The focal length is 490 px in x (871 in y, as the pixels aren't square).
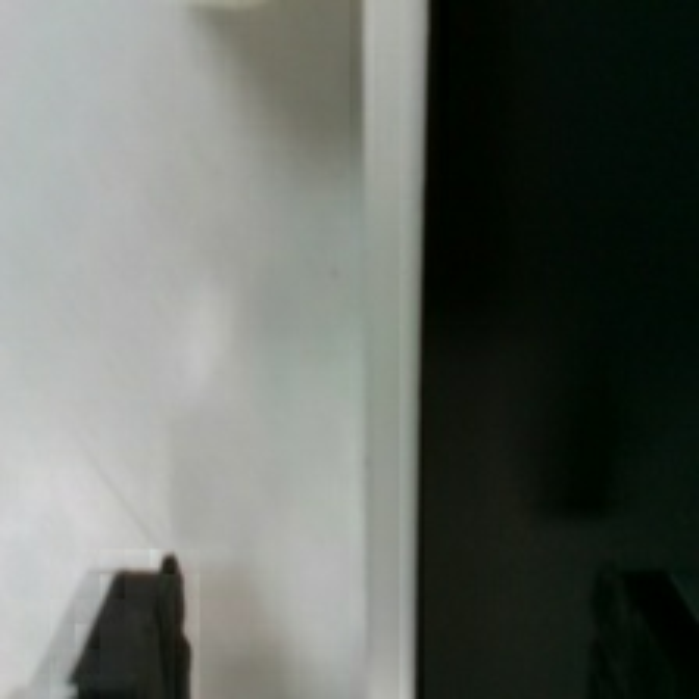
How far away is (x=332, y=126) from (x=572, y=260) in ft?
0.140

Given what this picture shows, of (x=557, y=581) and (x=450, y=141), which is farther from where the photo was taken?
(x=557, y=581)

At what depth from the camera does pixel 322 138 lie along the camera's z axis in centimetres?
8.0

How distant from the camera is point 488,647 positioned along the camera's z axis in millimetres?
101

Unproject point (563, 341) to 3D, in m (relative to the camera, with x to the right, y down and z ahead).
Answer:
(0.037, 0.000, 0.087)

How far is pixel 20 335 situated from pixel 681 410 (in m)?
0.120

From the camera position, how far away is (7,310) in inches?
3.47

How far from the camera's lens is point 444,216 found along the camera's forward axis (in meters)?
0.074

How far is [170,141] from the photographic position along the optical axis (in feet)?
0.267

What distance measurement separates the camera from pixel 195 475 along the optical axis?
0.306ft

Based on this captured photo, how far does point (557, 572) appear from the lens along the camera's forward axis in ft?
0.317

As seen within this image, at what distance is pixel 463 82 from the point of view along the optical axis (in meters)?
0.072

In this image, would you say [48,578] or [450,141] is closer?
[450,141]

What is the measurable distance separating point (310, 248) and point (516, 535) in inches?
1.98

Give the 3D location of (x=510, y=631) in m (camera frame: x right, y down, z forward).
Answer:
(0.031, 0.033, 0.100)

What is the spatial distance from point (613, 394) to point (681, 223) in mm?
19

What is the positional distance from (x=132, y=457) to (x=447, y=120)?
0.067 m

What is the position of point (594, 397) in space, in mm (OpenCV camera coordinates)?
(43, 5, 89)

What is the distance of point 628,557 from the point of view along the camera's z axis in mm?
95
